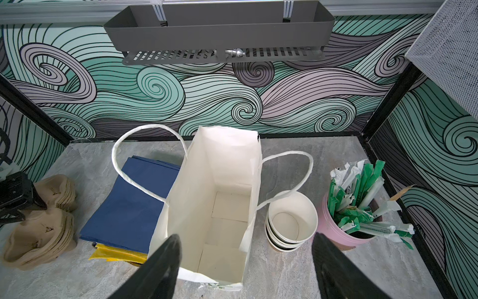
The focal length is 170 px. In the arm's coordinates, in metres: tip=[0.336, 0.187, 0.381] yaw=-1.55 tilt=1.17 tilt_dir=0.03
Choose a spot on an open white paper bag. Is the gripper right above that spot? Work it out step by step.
Open white paper bag: pixel (227, 160)
Spot straight below the gripper: (248, 284)
Offset right in the picture ≈ -0.042 m
Offset up in the picture ≈ 0.200 m
Picture right, in the arm's axes = (cos(yaw), sin(yaw)) = (cos(-1.55), sin(-1.55)) = (0.021, -1.000)
Picture up, in the arm's axes = (-sin(yaw), cos(yaw)) = (1.000, 0.021)
Move = offset right × picture right + offset up × picture up = -0.042 × (0.021, -1.000) + 0.200 × (1.000, 0.021) = (0.199, 0.046) m
Goal = tip + move = (0.336, 0.187) + (0.199, 0.046) = (0.535, 0.233) m
Distance to move = √(0.199² + 0.046²) = 0.204 m
Lined up (within 0.02 m)? 0.204 ≥ 0.02, so no
